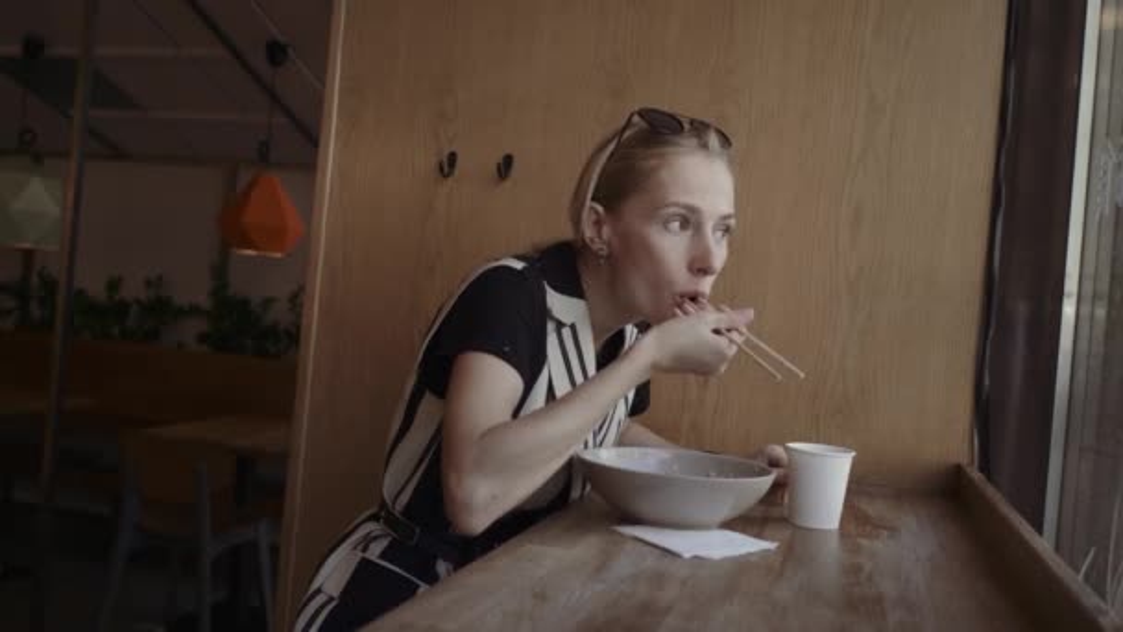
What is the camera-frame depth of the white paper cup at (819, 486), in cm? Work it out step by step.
Edges: (821, 443), (821, 530)
Actual size across the line of sight ≈ 12.5 cm
Size in the image = 530 - 443 = 87 px
Focal length ≈ 900 px
Depth = focal length * actual size / size in the image = 900 * 12.5 / 87 = 129.3 cm
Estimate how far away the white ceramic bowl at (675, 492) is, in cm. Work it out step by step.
Edges: (574, 464), (776, 477)
Actual size across the line of sight ≈ 26.0 cm
Size in the image = sqrt((776 - 574)^2 + (477 - 464)^2) = 202 px
Depth = focal length * actual size / size in the image = 900 * 26.0 / 202 = 115.8 cm
